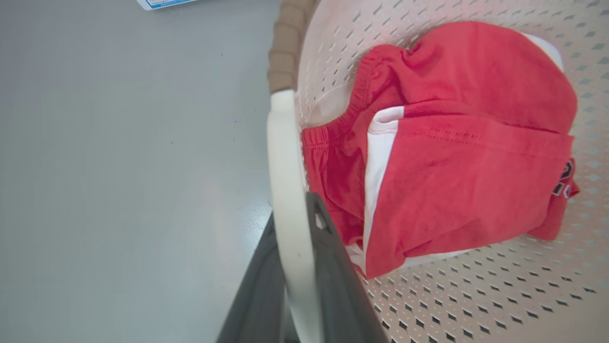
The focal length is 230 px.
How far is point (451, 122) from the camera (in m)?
0.14
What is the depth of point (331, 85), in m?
0.19
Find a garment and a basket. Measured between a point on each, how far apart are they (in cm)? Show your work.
Garment: at (436, 162), depth ~ 14.9 cm
Basket: at (519, 289), depth ~ 16.9 cm
Difference across the image ~ 12.7 cm
Depth difference = 16.9 - 14.9 = 2.0 cm
Straight-line distance = sqrt(difference across the image**2 + depth difference**2) = sqrt(12.7**2 + 2.0**2) = 12.9 cm
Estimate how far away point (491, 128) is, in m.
0.14
